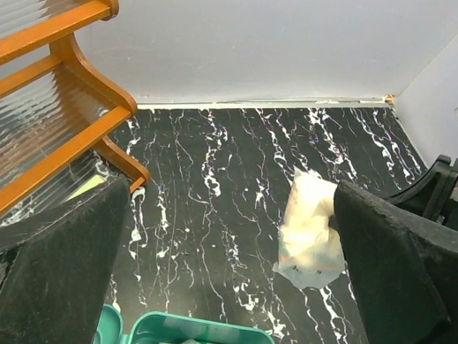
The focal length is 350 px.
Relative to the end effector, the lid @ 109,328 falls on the left.
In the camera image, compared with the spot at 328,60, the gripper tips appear lower.
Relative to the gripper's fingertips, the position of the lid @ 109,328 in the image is lower.
